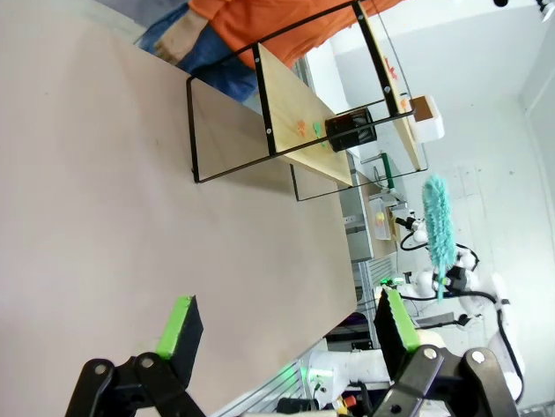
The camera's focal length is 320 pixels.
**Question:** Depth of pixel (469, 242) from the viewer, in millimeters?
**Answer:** 2530 millimeters

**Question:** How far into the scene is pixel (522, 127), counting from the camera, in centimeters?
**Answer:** 240.3 centimeters

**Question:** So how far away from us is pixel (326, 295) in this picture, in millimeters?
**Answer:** 918 millimeters

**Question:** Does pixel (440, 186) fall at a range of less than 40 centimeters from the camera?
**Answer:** No

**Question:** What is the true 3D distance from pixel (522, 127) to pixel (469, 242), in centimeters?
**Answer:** 130.1 centimeters

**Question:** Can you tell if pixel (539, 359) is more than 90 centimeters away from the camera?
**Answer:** Yes

